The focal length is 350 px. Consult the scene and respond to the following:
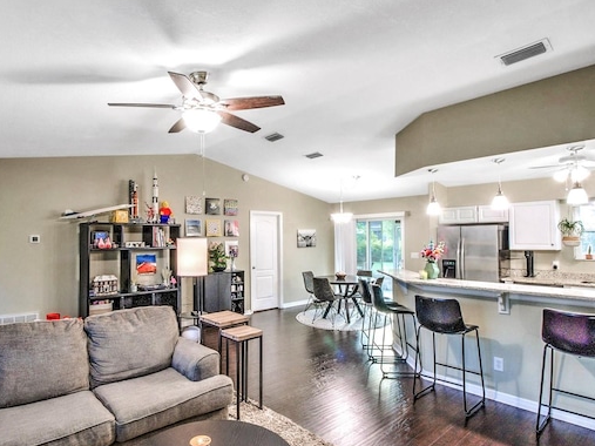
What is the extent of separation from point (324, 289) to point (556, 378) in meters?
3.52

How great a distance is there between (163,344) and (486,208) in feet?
17.9

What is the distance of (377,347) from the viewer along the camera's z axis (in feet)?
15.6

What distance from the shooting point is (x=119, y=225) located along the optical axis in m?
4.94

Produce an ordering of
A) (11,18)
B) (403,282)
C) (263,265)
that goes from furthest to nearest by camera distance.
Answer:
1. (263,265)
2. (403,282)
3. (11,18)

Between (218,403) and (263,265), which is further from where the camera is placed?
(263,265)

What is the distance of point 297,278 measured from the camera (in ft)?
26.0

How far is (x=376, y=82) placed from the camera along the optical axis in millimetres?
3248

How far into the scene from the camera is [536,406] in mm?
3177

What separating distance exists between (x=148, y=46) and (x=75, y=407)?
2.28m

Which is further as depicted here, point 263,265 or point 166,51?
point 263,265

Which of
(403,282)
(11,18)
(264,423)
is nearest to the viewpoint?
(11,18)

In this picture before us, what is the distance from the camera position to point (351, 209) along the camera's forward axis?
8570 mm

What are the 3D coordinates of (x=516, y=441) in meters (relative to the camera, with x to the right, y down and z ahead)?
(1.58, 1.60, 2.67)

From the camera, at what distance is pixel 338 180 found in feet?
22.7

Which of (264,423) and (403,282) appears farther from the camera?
(403,282)

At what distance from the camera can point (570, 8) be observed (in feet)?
7.51

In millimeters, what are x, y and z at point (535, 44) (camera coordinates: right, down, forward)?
(1666, -1260, 2671)

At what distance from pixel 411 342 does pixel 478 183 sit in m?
3.27

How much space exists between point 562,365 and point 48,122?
16.5 feet

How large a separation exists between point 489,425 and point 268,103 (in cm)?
304

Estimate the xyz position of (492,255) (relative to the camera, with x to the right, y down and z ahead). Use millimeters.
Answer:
(3040, 516, 5824)

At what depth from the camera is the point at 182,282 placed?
573cm
